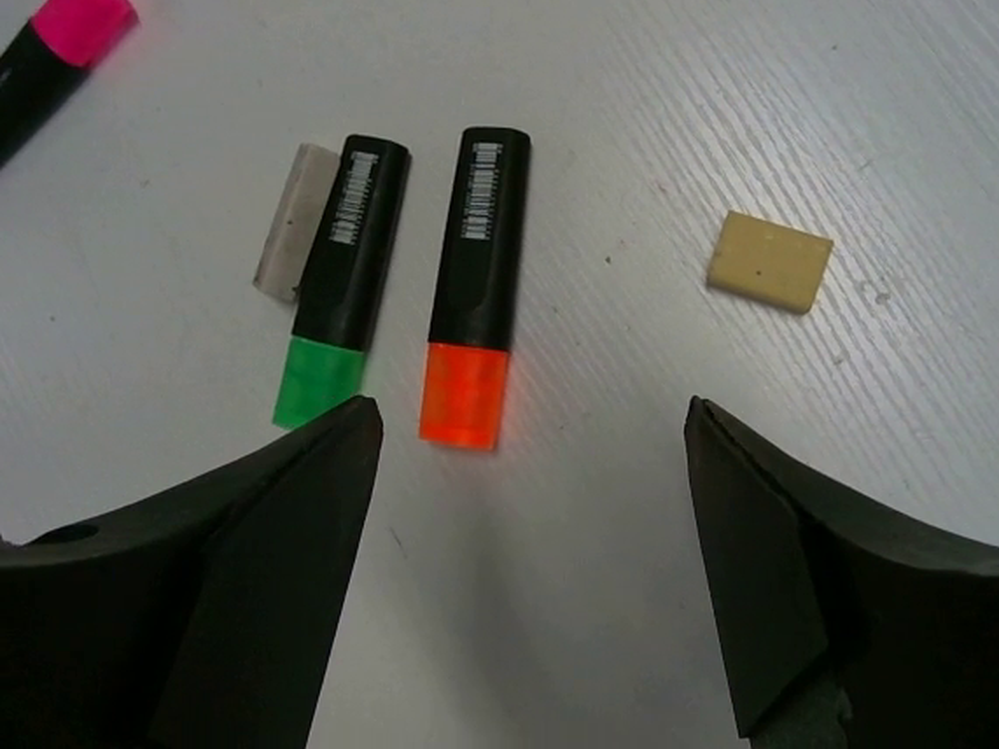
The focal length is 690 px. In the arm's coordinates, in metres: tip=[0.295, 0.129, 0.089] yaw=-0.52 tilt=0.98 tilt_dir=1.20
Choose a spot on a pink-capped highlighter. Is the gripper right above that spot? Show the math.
Pink-capped highlighter: at (88, 14)
Spot straight below the gripper: (593, 407)
Error right in the image ≈ -0.198 m
Error up in the image ≈ 0.149 m
Image right, in the arm's axes = (cos(yaw), sin(yaw)) = (cos(-0.52), sin(-0.52)) = (0.868, -0.497)
Image up, in the arm's axes = (-sin(yaw), cos(yaw)) = (0.497, 0.868)
Move = error right * image right + error up * image up = -0.198 * (0.868, -0.497) + 0.149 * (0.497, 0.868) = (-0.098, 0.228) m
Target = tip + move = (0.295, 0.129) + (-0.098, 0.228) = (0.197, 0.357) m
Distance to move = sqrt((-0.098)^2 + 0.228^2) = 0.248 m
Lined up (within 0.02 m)? 0.248 >= 0.02, so no
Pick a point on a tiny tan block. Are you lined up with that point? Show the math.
Tiny tan block: at (767, 263)
Spot straight below the gripper: (593, 407)
Error right in the image ≈ 0.054 m
Error up in the image ≈ 0.044 m
Image right, in the arm's axes = (cos(yaw), sin(yaw)) = (cos(-0.52), sin(-0.52)) = (0.868, -0.497)
Image up, in the arm's axes = (-sin(yaw), cos(yaw)) = (0.497, 0.868)
Move = error right * image right + error up * image up = 0.054 * (0.868, -0.497) + 0.044 * (0.497, 0.868) = (0.069, 0.011) m
Target = tip + move = (0.295, 0.129) + (0.069, 0.011) = (0.364, 0.140) m
Distance to move = sqrt(0.069^2 + 0.011^2) = 0.070 m
Lined up (within 0.02 m)? 0.070 >= 0.02, so no
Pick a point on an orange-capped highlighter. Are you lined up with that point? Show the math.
Orange-capped highlighter: at (476, 289)
Spot straight below the gripper: (593, 407)
Error right in the image ≈ -0.035 m
Error up in the image ≈ 0.037 m
Image right, in the arm's axes = (cos(yaw), sin(yaw)) = (cos(-0.52), sin(-0.52)) = (0.868, -0.497)
Image up, in the arm's axes = (-sin(yaw), cos(yaw)) = (0.497, 0.868)
Move = error right * image right + error up * image up = -0.035 * (0.868, -0.497) + 0.037 * (0.497, 0.868) = (-0.012, 0.050) m
Target = tip + move = (0.295, 0.129) + (-0.012, 0.050) = (0.283, 0.179) m
Distance to move = sqrt((-0.012)^2 + 0.050^2) = 0.051 m
Lined up (within 0.02 m)? 0.051 >= 0.02, so no
